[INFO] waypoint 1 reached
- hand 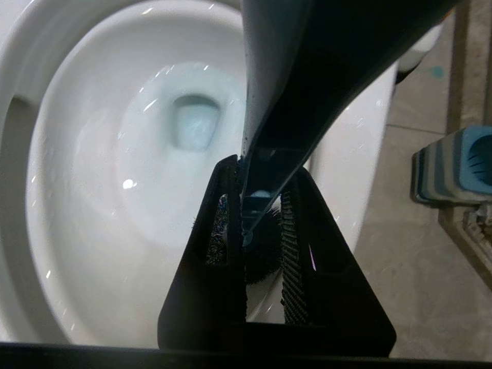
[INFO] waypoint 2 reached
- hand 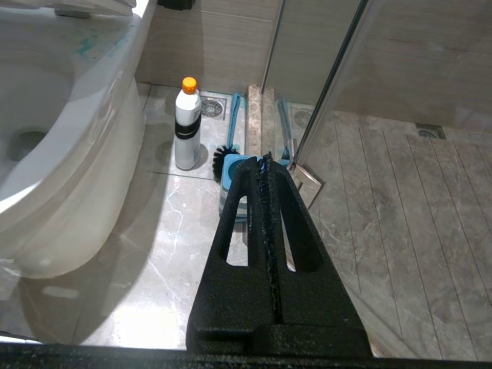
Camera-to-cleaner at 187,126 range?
78.8cm
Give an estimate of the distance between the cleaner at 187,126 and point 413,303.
65.4cm
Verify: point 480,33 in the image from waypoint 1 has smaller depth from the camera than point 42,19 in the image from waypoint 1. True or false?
False
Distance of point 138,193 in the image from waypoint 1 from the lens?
40.9cm
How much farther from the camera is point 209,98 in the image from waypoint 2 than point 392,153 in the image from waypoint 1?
39.7cm
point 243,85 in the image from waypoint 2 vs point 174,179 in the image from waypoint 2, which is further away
Point 243,85 in the image from waypoint 2
